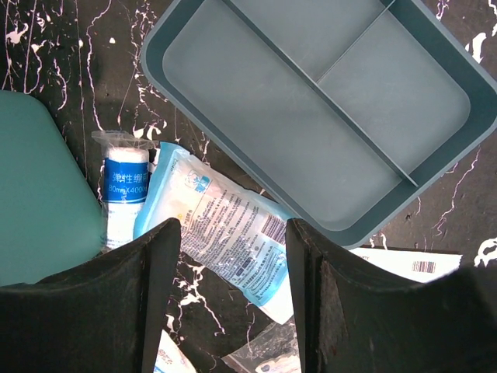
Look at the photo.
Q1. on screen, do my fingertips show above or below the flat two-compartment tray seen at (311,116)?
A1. Below

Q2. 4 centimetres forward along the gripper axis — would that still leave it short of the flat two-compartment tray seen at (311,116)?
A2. Yes

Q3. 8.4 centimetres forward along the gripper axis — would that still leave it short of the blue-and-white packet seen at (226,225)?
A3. No

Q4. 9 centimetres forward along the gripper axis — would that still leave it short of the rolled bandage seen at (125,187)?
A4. No

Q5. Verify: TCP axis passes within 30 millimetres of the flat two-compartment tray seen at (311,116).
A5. No

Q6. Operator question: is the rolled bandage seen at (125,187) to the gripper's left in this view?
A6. Yes

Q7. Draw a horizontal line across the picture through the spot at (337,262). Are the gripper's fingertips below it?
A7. No

